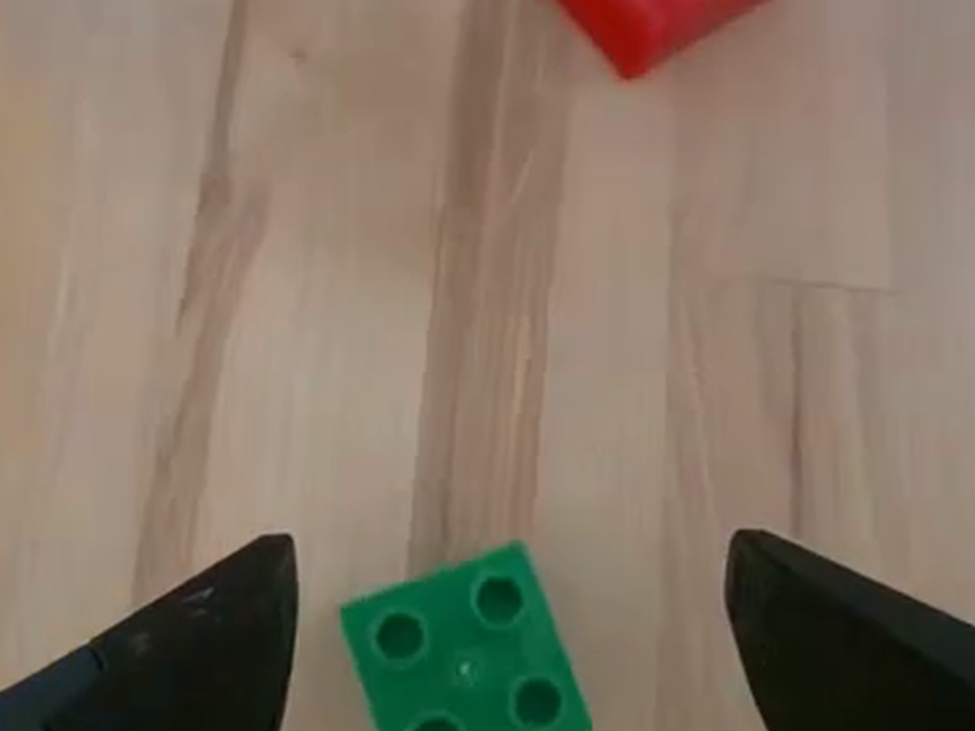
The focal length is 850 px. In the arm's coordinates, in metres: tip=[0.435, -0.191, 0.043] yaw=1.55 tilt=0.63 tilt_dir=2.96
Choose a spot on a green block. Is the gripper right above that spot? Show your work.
Green block: at (465, 672)
Where the gripper would land: (487, 592)
Offset right in the picture ≈ -0.003 m
Offset up in the picture ≈ -0.011 m
Picture right, in the arm's axes = (cos(yaw), sin(yaw)) = (cos(1.55), sin(1.55)) = (0.021, 1.000)
Picture up, in the arm's axes = (-sin(yaw), cos(yaw)) = (-1.000, 0.021)
Move = offset right * picture right + offset up * picture up = -0.003 * (0.021, 1.000) + (-0.011) * (-1.000, 0.021) = (0.011, -0.003) m
Target = tip + move = (0.435, -0.191) + (0.011, -0.003) = (0.446, -0.194) m
Length of the move = sqrt(0.011^2 + (-0.003)^2) = 0.011 m
Lined up (within 0.02 m)? 0.011 < 0.02, so yes
